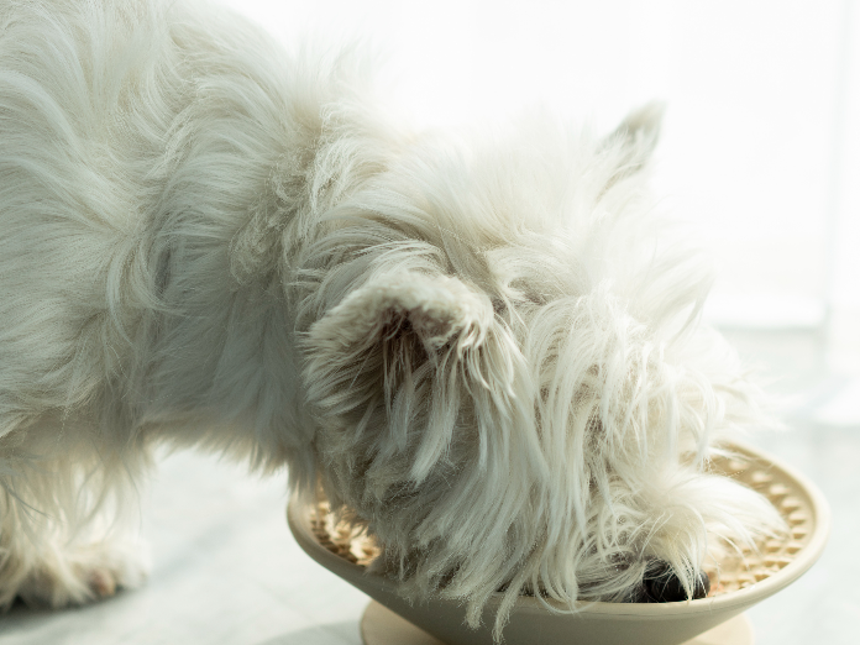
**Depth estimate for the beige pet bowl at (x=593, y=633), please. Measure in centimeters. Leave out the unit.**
54.8

